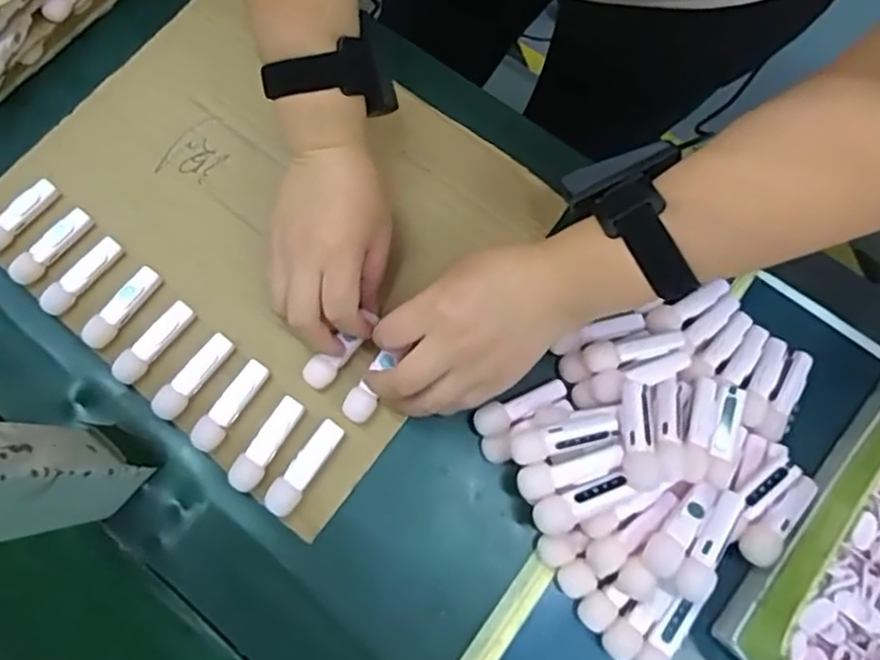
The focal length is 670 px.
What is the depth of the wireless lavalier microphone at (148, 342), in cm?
45.6
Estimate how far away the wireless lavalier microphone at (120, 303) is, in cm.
46.3
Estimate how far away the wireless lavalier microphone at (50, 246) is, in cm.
47.8
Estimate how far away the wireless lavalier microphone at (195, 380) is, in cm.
44.6
